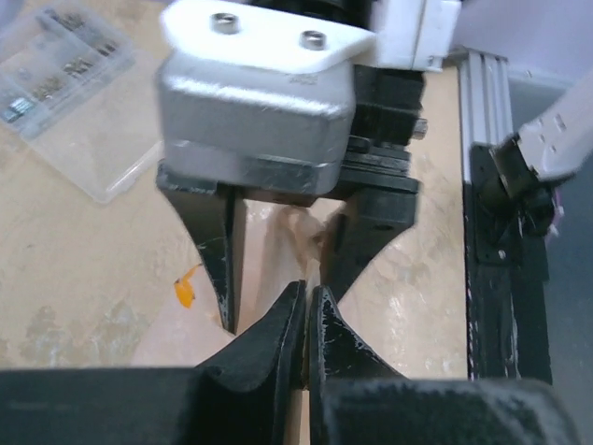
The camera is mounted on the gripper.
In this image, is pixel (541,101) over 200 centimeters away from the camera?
no
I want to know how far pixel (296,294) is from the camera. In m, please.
0.128 meters
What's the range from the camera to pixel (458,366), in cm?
49.7 centimeters
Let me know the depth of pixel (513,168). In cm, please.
47.7 centimeters
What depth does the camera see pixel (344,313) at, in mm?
511 millimeters
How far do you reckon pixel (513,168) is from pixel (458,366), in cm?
26.0 centimeters
